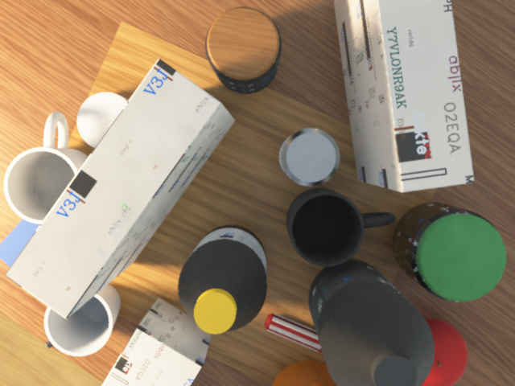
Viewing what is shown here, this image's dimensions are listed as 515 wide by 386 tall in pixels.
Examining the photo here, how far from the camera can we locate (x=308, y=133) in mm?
755

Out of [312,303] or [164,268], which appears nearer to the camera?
[312,303]

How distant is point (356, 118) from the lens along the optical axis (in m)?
0.821

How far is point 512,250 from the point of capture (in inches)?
35.19

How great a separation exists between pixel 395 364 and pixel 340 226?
315mm

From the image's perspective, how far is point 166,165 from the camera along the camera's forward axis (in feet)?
1.923

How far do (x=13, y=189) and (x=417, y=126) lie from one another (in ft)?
1.359

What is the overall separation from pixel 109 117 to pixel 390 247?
32.6 cm

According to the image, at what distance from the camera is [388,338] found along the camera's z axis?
0.617 m

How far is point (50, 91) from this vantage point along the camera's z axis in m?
0.889

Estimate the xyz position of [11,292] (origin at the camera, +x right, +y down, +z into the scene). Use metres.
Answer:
(-0.265, 0.107, 0.899)

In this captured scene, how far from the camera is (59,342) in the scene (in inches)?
31.60

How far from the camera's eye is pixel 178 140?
585 millimetres

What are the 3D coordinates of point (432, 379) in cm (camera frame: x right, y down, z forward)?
(17.6, 18.8, 83.7)

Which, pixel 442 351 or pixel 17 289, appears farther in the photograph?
pixel 17 289

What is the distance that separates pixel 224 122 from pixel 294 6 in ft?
0.667

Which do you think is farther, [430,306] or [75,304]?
[430,306]
